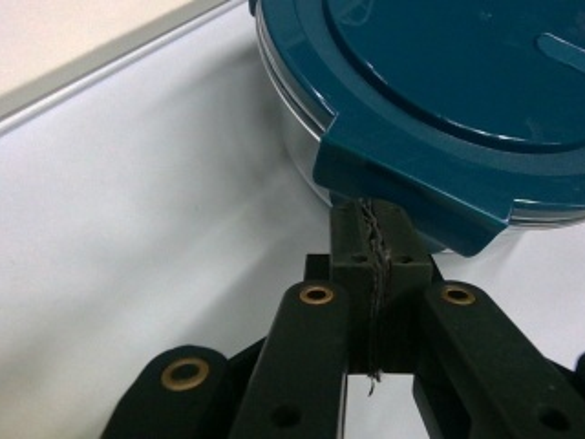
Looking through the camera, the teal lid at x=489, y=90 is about 110 mm away.
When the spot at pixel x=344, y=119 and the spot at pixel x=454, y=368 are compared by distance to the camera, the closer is the spot at pixel x=454, y=368.
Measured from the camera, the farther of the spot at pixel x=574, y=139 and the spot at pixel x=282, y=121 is the spot at pixel x=282, y=121.
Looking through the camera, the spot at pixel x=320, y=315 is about 65 mm away.
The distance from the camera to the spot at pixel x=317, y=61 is 107 mm.
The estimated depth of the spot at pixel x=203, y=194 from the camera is 163 mm.
